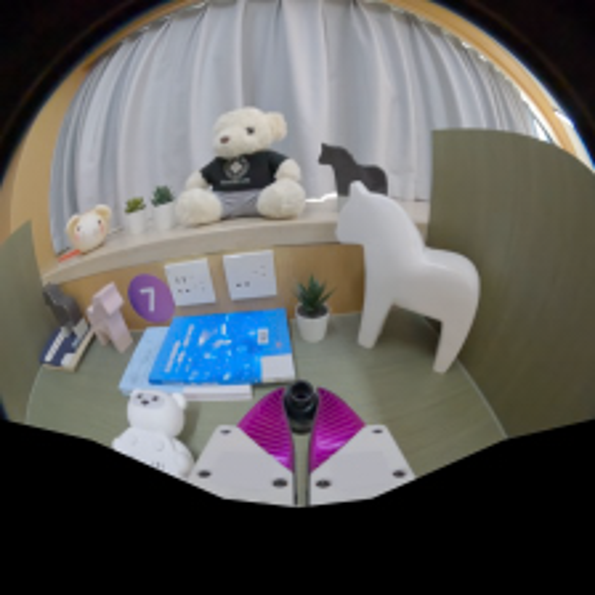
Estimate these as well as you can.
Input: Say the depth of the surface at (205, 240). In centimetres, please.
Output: around 37.0 cm
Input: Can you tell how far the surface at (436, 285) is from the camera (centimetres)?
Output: around 26.7 cm
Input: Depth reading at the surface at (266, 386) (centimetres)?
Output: around 33.0 cm
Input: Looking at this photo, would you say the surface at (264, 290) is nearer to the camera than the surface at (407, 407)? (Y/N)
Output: N
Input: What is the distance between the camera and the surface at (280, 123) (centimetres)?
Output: around 36.5 cm
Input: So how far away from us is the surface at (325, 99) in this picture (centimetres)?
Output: around 52.7 cm
